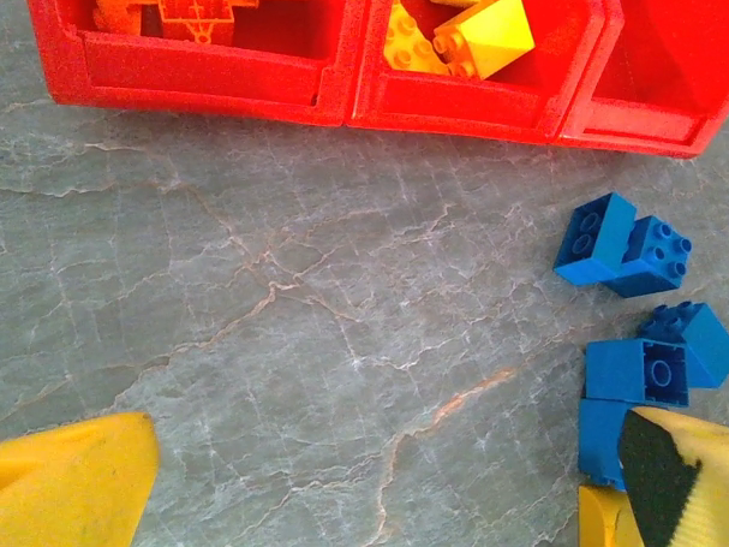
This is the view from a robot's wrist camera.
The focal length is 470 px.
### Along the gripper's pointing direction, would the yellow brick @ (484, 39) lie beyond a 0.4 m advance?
no

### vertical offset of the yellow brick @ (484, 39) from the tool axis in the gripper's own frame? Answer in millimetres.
up: 69 mm

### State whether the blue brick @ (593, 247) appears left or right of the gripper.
right

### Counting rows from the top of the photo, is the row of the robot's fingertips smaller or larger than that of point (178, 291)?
larger

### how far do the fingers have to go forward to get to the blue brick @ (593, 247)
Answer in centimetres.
~17.5 cm

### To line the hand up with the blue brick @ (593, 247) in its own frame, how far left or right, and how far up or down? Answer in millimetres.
right: 118 mm, down: 37 mm

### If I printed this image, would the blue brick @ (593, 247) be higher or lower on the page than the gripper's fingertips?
higher

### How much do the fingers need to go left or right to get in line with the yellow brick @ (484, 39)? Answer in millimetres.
right: 52 mm

